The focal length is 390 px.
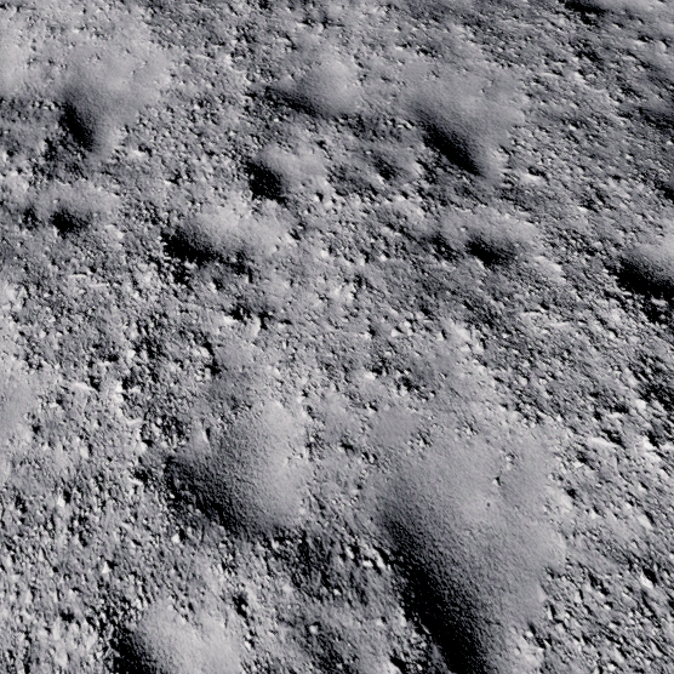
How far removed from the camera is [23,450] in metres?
3.22

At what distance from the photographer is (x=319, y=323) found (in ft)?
11.0

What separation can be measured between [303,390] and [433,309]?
4.27 ft

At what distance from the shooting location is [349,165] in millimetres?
3999

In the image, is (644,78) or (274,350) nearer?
(274,350)

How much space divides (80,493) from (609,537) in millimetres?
3822

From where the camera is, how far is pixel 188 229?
12.6 feet

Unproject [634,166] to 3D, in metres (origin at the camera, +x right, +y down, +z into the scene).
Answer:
(2.99, -1.71, 3.72)

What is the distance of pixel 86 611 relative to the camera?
2758 millimetres

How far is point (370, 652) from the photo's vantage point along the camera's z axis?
2.48 metres

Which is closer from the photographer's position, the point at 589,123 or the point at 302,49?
the point at 589,123

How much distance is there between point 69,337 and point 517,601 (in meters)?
4.07

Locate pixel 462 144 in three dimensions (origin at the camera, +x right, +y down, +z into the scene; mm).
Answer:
(1333, -2032, 4002)

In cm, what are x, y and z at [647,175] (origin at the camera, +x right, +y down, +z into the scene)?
(308, -160, 367)

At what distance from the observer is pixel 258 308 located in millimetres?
3455

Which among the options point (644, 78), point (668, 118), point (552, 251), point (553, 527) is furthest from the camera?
point (644, 78)

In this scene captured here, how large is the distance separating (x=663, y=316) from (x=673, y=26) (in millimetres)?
4234

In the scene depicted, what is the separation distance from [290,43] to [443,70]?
1939 mm

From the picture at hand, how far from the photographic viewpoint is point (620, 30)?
4.58 metres

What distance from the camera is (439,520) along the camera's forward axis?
2.71 metres

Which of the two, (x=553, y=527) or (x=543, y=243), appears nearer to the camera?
(x=553, y=527)

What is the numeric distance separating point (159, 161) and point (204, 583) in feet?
13.1

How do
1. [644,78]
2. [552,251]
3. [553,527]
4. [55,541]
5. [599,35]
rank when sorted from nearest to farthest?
[553,527], [55,541], [552,251], [644,78], [599,35]
